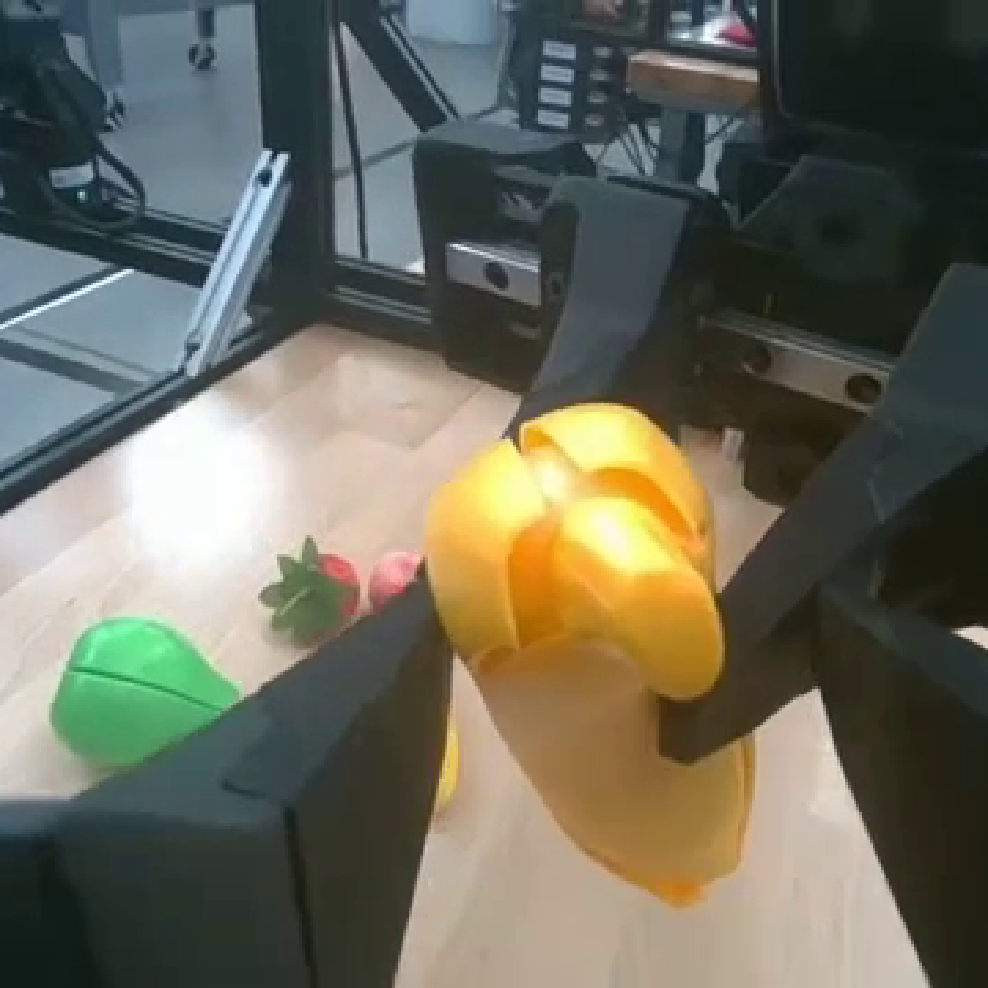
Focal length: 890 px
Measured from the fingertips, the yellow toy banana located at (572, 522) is 3.7 centimetres away.
